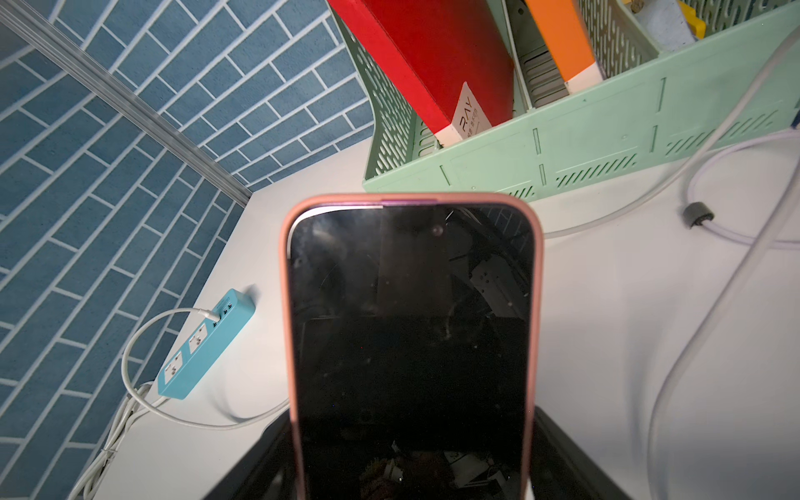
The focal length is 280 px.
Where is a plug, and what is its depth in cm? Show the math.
Pixel: (229, 316)
Endpoints: (191, 335), (218, 357)
Span in pixels = √((218 − 191)² + (357 − 335)²) = 35 px
True span ≈ 5.2 cm
Distance = focal length × true span ÷ span in pixels = 280 × 5.2 ÷ 35 = 41.6 cm
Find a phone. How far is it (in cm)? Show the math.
Pixel: (412, 275)
Endpoints: (286, 346), (536, 346)
Span in pixels = 536 − 286 = 250 px
True span ≈ 7.1 cm
Distance = focal length × true span ÷ span in pixels = 280 × 7.1 ÷ 250 = 8.0 cm
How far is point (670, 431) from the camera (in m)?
0.16
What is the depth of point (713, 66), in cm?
18.1
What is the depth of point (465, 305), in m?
0.08
